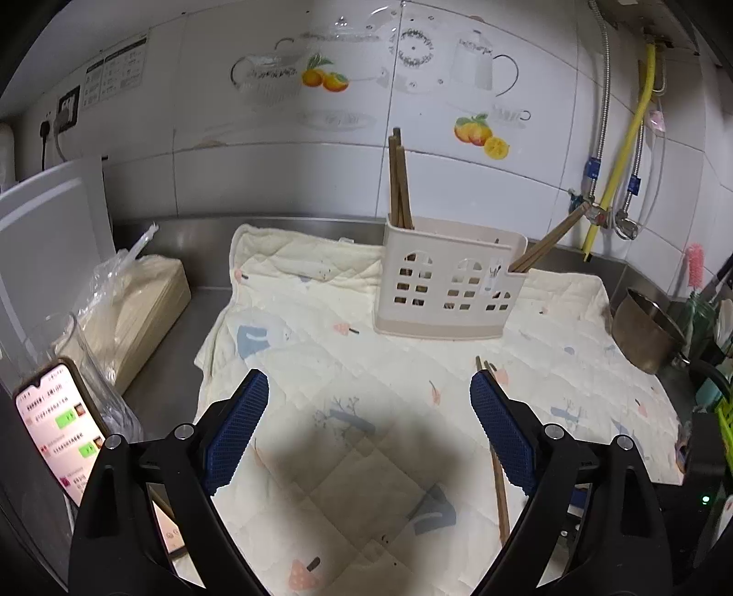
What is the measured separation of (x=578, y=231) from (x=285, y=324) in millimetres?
542

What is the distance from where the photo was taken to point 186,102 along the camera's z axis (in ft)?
0.866

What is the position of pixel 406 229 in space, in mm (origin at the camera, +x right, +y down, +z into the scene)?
(37, -67, 276)

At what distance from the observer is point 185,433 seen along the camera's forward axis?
6.5cm

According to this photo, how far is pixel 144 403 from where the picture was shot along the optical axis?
207 mm

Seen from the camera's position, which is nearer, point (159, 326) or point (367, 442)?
point (367, 442)

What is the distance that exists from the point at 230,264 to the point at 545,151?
0.516 meters

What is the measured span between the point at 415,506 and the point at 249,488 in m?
0.126

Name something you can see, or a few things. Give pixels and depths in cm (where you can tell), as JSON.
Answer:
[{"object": "quilted cloth", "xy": [320, 330], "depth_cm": 33.0}, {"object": "cream utensil holder", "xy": [446, 284], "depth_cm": 30.6}, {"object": "steel pot", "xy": [646, 330]}, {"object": "yellow hose", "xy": [618, 168]}, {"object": "lit phone", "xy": [58, 434]}]

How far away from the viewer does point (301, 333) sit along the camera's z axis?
1.051ft

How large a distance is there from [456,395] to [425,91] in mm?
379

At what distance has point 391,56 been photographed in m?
0.269

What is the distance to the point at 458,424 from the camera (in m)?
0.240

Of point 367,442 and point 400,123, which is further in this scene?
point 400,123

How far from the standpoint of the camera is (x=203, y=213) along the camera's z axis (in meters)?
0.359

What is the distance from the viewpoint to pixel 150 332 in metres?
0.256

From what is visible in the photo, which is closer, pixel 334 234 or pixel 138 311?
pixel 138 311

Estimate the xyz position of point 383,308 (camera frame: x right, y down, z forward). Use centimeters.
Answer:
(1.6, 1.4, 33.0)
